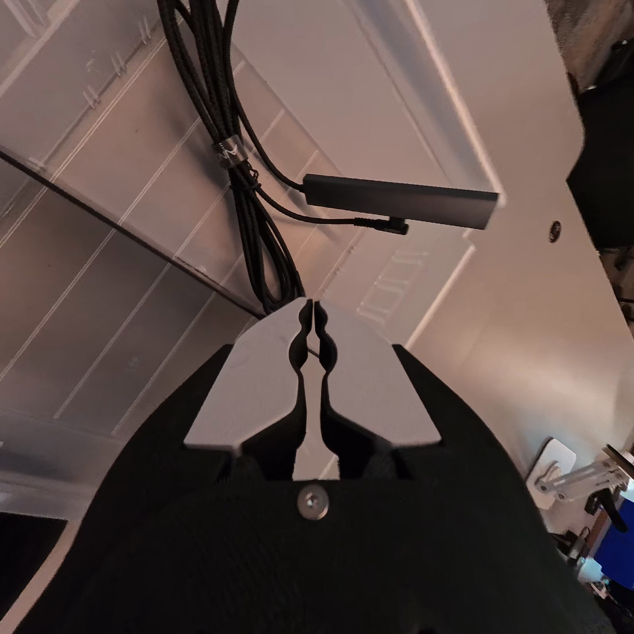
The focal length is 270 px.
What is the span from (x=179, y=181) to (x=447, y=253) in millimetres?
177

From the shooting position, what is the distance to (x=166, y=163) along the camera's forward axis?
167 mm

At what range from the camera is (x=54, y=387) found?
168mm

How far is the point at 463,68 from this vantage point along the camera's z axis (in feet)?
0.809

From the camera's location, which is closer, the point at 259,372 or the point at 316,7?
the point at 259,372

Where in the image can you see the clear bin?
(103, 223)

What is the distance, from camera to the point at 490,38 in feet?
0.825

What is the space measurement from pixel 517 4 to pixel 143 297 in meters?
0.428

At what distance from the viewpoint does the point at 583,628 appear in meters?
0.039

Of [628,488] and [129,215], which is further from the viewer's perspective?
[628,488]

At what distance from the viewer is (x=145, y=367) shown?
18.8 cm

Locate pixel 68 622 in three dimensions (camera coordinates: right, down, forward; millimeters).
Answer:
(-35, 43, 38)

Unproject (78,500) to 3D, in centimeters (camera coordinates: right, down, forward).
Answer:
(-13.3, 10.3, 14.9)

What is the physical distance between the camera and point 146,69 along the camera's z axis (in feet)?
0.502

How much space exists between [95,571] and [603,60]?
2577mm

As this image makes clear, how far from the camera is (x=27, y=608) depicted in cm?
18.9

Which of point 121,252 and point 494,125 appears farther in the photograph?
point 494,125

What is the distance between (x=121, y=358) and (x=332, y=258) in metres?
0.174
